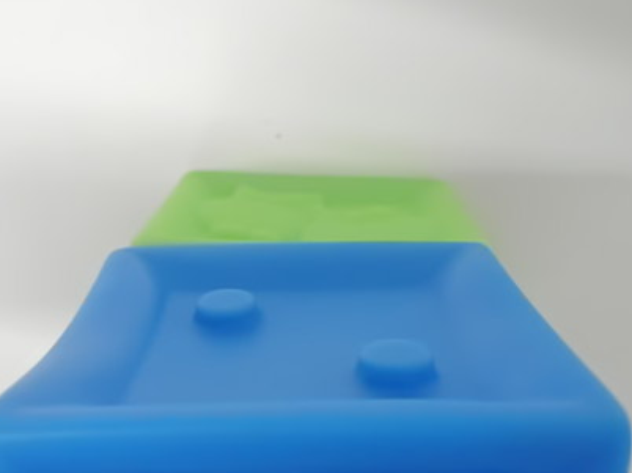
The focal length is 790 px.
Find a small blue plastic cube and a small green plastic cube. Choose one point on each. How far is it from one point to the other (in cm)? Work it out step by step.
Small blue plastic cube: pixel (268, 439), depth ≈ 6.9 cm
Small green plastic cube: pixel (216, 206), depth ≈ 14.3 cm
Offset across the image ≈ 2.9 cm
Depth offset = 14.3 − 6.9 = 7.4 cm
Total distance = √(offset across the image² + depth offset²) = √(2.9² + 7.4²) = 7.9 cm
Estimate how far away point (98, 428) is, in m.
0.068
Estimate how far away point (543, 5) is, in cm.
15.5
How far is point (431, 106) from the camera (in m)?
0.160
